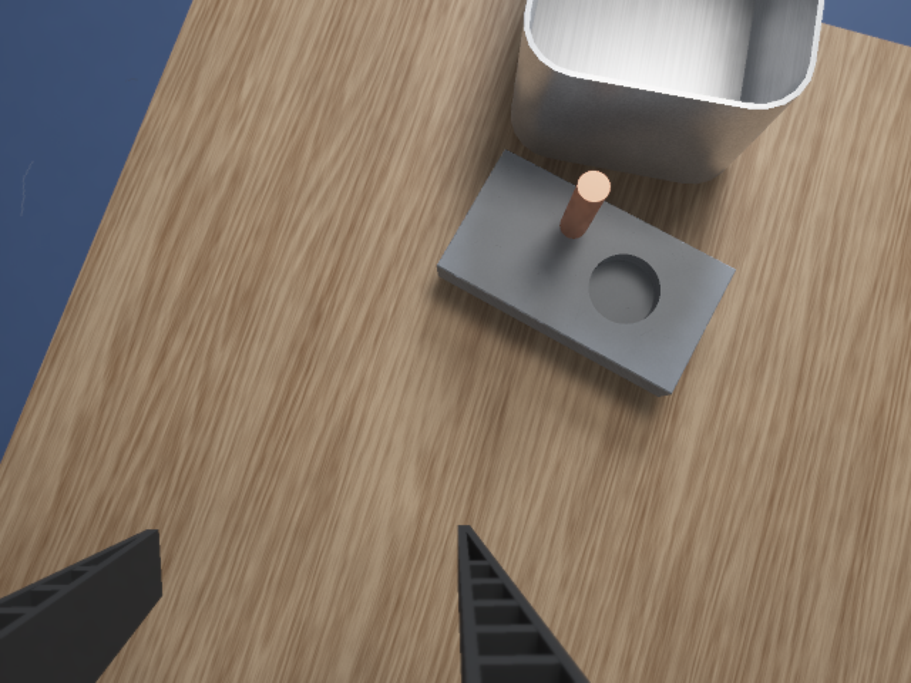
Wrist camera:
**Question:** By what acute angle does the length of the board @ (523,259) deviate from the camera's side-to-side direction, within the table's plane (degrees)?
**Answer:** 30 degrees

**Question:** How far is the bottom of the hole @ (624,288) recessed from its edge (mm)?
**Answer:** 8 mm

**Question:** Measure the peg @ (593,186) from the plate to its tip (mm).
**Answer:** 37 mm

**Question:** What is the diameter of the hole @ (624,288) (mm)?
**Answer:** 26 mm

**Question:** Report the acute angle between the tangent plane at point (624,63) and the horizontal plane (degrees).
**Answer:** 0 degrees

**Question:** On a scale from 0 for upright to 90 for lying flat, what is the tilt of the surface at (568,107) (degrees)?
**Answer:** 0 degrees

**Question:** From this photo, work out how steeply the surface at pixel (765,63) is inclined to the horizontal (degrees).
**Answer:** 90 degrees

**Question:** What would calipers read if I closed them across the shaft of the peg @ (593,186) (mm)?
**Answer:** 10 mm

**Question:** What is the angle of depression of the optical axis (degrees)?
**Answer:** 82 degrees

